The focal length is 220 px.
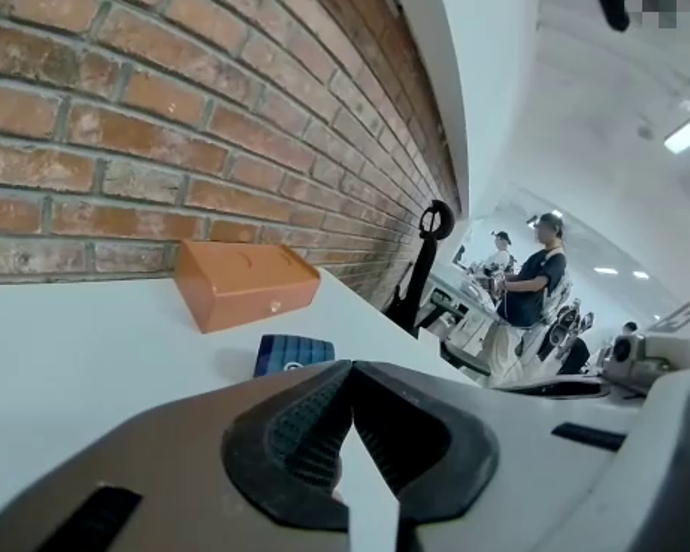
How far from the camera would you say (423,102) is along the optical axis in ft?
2.001

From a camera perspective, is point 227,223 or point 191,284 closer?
point 191,284

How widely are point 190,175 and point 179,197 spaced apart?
0.038 m

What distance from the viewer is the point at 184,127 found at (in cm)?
23.0

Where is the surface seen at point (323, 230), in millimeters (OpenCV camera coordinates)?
(-62, -129, 629)

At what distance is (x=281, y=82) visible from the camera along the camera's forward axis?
0.285 metres

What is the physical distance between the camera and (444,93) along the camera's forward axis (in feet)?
1.741

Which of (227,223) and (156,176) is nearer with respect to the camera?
(156,176)

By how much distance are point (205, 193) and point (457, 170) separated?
1342 millimetres

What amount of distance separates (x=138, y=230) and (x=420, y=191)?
44.09 inches

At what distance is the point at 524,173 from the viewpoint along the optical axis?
7.205ft

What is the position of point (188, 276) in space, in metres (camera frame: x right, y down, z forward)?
(-0.239, 0.005, 0.308)

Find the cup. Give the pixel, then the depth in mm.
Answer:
(291, 355), 256 mm

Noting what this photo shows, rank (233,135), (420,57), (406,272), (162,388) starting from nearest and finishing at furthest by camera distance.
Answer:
(162,388)
(233,135)
(420,57)
(406,272)

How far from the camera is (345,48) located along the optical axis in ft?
1.025

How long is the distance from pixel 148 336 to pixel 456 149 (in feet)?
4.041

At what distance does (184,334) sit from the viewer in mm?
275

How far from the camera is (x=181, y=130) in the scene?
0.752 feet
